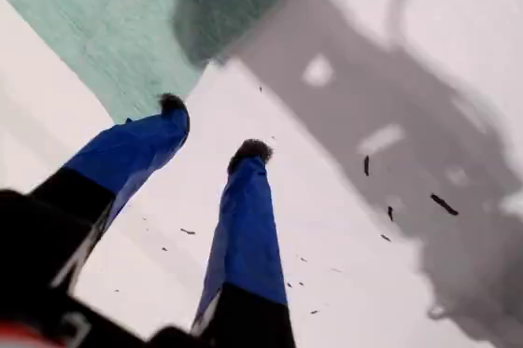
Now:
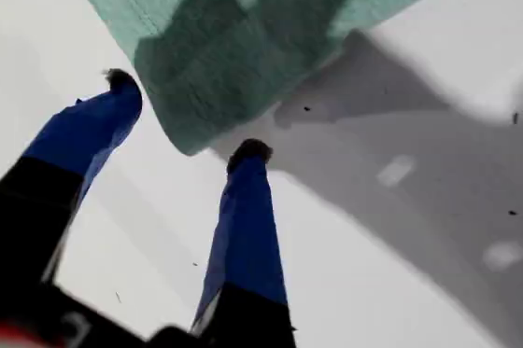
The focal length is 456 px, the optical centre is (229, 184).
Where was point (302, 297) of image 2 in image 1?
[202, 203]
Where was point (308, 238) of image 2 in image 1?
[197, 161]
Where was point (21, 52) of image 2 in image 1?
[5, 70]
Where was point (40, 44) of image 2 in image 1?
[19, 63]
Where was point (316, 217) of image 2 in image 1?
[198, 147]
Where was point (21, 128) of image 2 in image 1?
[5, 124]
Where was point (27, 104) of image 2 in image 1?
[10, 105]
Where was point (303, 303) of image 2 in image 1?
[204, 208]
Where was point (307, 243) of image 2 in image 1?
[198, 165]
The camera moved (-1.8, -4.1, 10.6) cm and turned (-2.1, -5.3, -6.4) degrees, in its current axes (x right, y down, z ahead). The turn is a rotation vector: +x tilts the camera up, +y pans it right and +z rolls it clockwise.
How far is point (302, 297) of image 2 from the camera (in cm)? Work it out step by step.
Same point in image 1: (202, 203)
Lens distortion: small
Corrected for the turn = (202, 203) rotated by (2.1, 5.3, 6.4) degrees = (243, 186)
Disparity in y = 186 − 297 = -111 px
Pixels from centre = 186 − 184 = 2 px
Depth = (focal length × move down − pixels from centre × move ahead) ÷ disparity = (456 × (-4.1) − 2 × 10.6) ÷ (-111) = (-1869.6 − 21.2) ÷ (-111) = -1890.8 ÷ (-111) = 17.0 cm
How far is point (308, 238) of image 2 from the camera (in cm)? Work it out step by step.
Same point in image 1: (197, 161)
Lens distortion: small
Corrected for the turn = (197, 161) rotated by (2.1, 5.3, 6.4) degrees = (243, 143)
Disparity in y = 143 − 238 = -95 px
Pixels from centre = 143 − 184 = -41 px
Depth = (focal length × move down − pixels from centre × move ahead) ÷ disparity = (456 × (-4.1) − (-41) × 10.6) ÷ (-95) = (-1869.6 − (-434.6)) ÷ (-95) = -1435 ÷ (-95) = 15.1 cm
